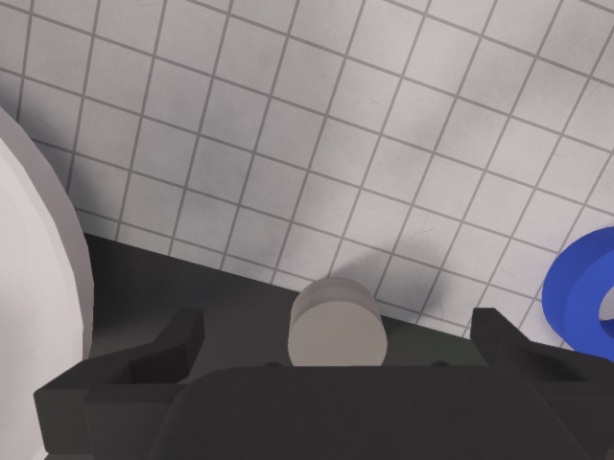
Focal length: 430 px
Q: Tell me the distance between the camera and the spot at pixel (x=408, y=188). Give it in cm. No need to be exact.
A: Somewhere near 18 cm.
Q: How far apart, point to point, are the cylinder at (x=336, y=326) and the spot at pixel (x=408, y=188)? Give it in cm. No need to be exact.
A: I get 6 cm.
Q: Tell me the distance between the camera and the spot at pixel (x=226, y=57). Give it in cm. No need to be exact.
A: About 17 cm.
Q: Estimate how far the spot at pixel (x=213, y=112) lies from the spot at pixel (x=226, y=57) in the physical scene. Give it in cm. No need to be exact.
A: Roughly 2 cm in a straight line.
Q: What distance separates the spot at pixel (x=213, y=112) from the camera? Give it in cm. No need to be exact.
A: 17 cm, roughly.
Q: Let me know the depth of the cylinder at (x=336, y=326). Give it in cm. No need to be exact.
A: Roughly 17 cm from the viewpoint.
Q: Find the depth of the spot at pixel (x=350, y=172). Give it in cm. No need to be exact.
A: Close to 18 cm.
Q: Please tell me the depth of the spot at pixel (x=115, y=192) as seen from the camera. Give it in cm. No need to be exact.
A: Depth: 18 cm.
